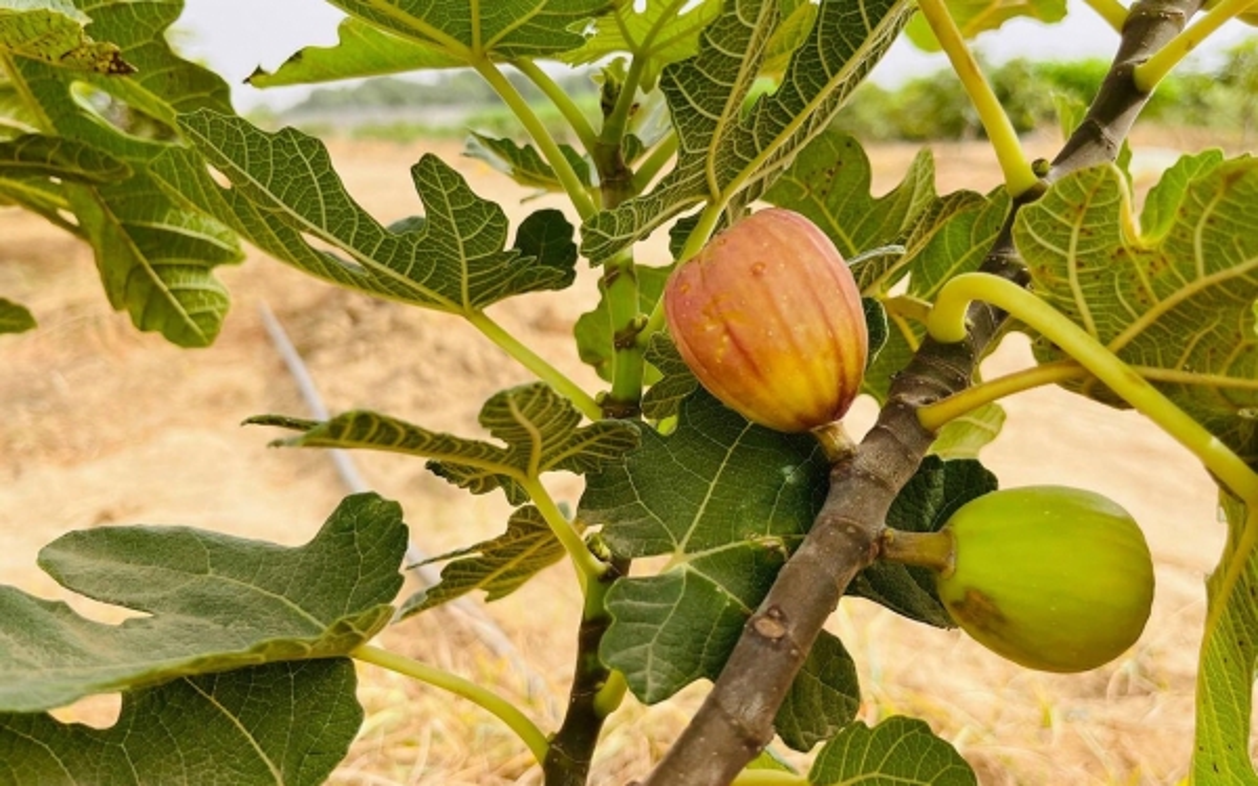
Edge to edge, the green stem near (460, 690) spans 0.4 centimetres.
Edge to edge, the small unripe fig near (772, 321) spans 4.1 centimetres.
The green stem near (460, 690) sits 41.2 centimetres from the camera.
